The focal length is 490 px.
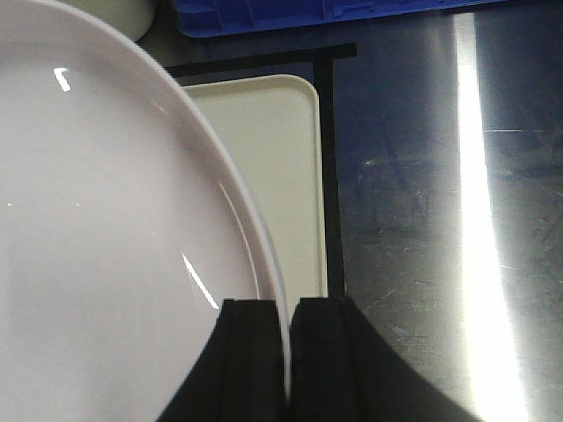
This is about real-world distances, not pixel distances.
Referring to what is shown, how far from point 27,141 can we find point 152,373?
0.296ft

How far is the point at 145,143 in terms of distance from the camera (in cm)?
16.2

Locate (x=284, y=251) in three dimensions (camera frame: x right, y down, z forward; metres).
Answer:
(0.002, 0.027, 0.331)

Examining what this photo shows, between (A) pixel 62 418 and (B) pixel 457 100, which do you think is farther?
(B) pixel 457 100

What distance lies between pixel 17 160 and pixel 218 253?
81 mm

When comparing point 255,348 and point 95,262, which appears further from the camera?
point 95,262

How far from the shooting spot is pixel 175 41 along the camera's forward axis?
18.53 inches

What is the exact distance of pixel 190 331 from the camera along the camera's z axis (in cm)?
15.9

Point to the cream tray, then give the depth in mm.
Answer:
(266,150), 378 mm

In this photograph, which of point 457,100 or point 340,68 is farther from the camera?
point 340,68

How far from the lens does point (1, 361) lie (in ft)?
0.59

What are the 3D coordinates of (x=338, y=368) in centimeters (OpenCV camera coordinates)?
(1.0, 2.8, 8.9)

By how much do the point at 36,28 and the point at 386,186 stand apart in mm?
245

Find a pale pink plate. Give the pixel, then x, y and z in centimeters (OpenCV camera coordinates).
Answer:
[87, 242], at (-6.6, 1.1, 17.0)

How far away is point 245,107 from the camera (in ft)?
1.33

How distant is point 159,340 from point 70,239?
47 millimetres

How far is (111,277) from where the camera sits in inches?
6.62

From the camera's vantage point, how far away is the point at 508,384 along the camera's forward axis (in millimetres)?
270

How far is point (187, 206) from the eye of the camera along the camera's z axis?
0.16 meters
